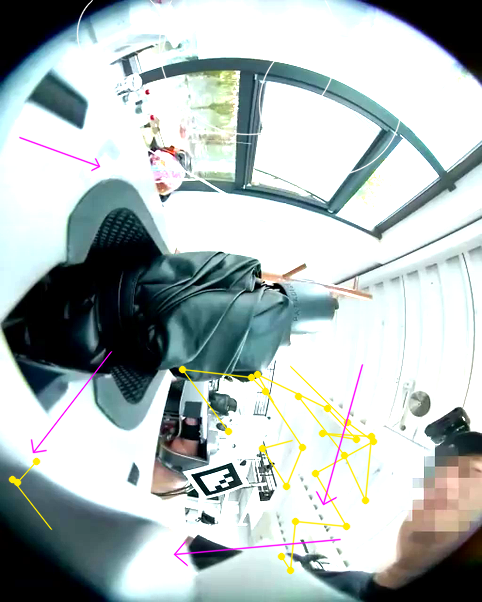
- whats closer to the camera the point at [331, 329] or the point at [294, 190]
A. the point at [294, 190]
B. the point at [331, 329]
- A
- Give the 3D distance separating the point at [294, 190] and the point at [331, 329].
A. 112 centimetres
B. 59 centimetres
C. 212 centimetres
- C
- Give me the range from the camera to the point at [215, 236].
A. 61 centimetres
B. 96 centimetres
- B
